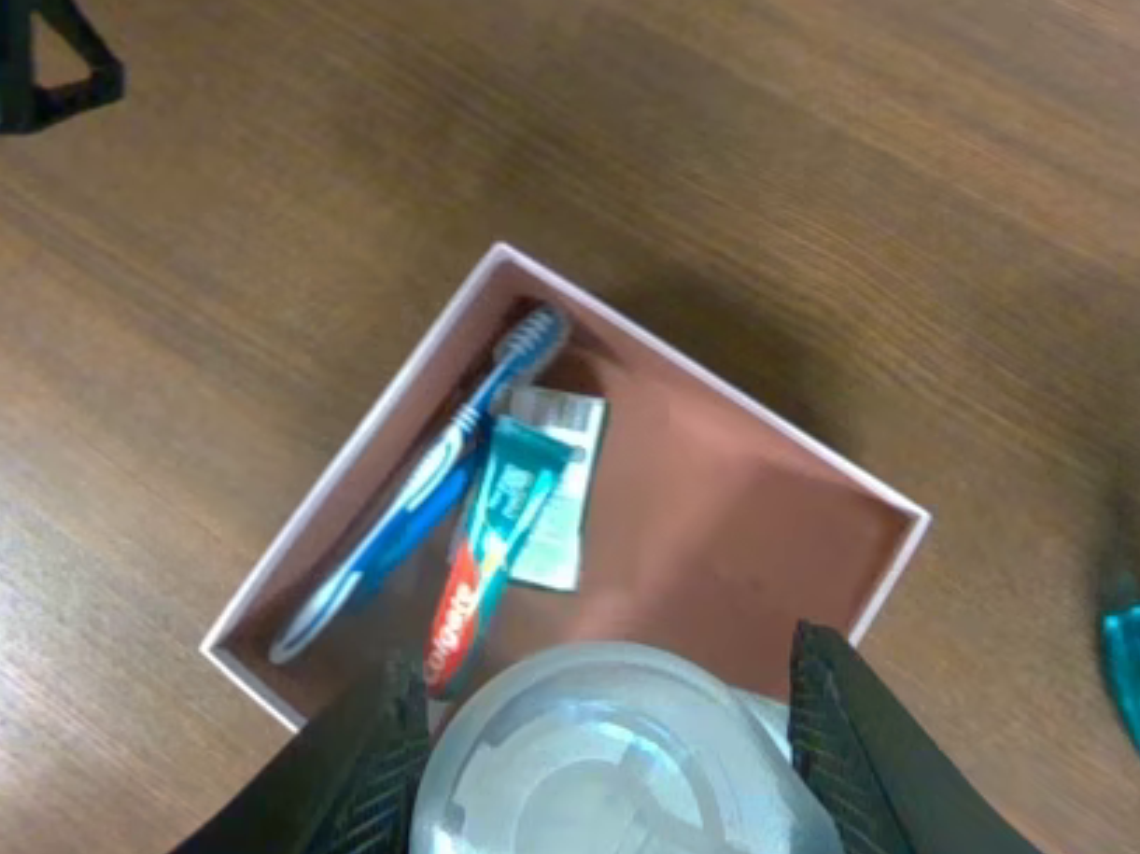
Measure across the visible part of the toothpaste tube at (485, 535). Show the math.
Real size ≈ 10.6 cm
Edge pixels: (426, 655), (536, 434)
Size in pixels = sqrt((536 - 426)^2 + (655 - 434)^2) = 247 px
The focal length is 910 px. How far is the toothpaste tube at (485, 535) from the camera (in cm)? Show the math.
Depth = focal length * real size / size in pixels = 910 * 10.6 / 247 = 39.1 cm
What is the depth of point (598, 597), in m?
0.413
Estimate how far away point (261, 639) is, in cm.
36.3
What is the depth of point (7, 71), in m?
0.262
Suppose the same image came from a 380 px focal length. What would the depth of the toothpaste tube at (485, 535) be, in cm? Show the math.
Depth = focal length * real size / size in pixels = 380 * 10.6 / 247 = 16.3 cm
